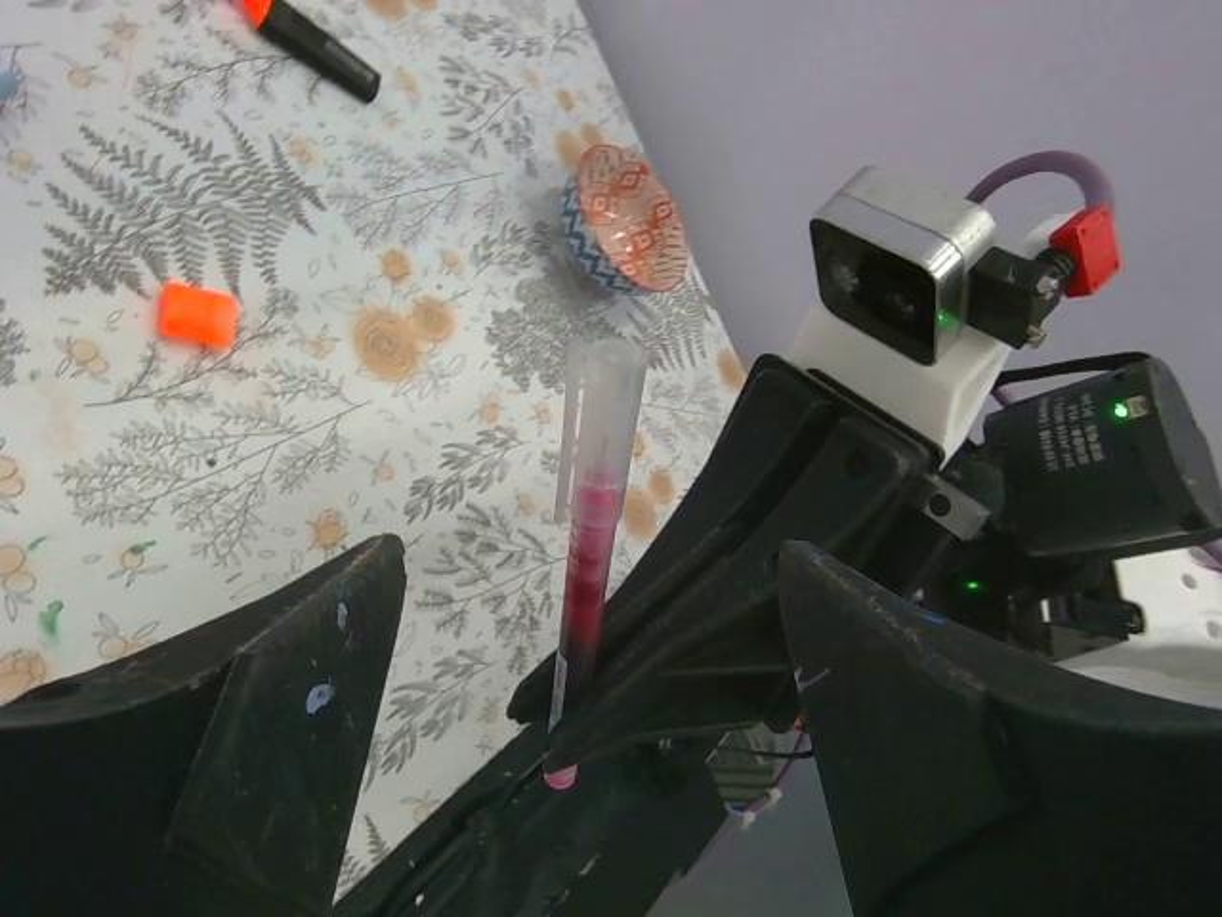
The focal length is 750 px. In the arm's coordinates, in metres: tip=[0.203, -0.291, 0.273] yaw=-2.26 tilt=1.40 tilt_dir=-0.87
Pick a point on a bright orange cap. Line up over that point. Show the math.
Bright orange cap: pixel (201, 316)
Where the gripper would land: (156, 688)
Error right in the picture ≈ -0.027 m, ignoring height (the point only appears right of the landing spot because of the viewpoint)
Error up in the picture ≈ 0.165 m
Picture right, in the arm's axes = (cos(yaw), sin(yaw)) = (cos(-2.26), sin(-2.26)) = (-0.636, -0.772)
Picture up, in the arm's axes = (-sin(yaw), cos(yaw)) = (0.772, -0.636)
Move = error right * picture right + error up * picture up = -0.027 * (-0.636, -0.772) + 0.165 * (0.772, -0.636) = (0.145, -0.084) m
New position = tip + move = (0.203, -0.291) + (0.145, -0.084) = (0.348, -0.375) m
Length of the move = sqrt(0.145^2 + (-0.084)^2) = 0.168 m
Lined up before the move (within 0.02 m)? 0.168 >= 0.02, so no
